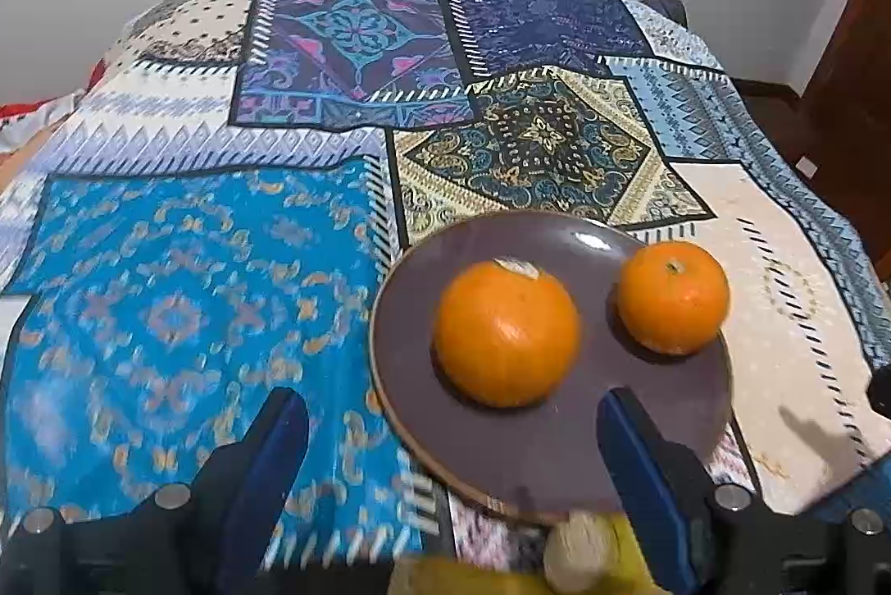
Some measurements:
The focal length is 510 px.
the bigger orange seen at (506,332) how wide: 2.7 inches.
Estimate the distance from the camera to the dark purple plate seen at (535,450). 8.8 inches.
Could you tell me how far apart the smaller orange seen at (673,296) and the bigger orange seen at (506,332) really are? 3.8 inches.
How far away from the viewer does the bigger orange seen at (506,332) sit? 8.4 inches.
